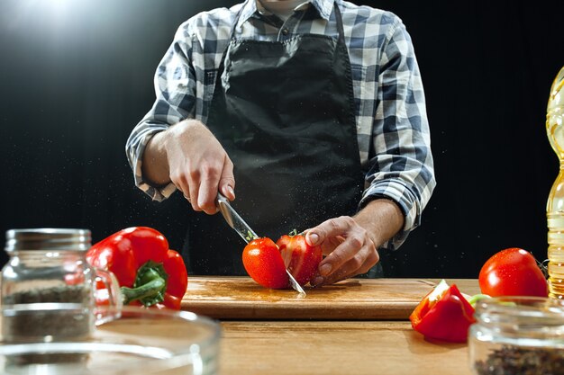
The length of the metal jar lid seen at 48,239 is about 3 inches.
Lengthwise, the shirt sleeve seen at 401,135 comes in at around 16 inches.
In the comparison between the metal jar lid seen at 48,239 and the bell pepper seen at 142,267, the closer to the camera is the metal jar lid.
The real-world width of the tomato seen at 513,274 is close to 3 inches.
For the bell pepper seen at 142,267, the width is 3 inches.
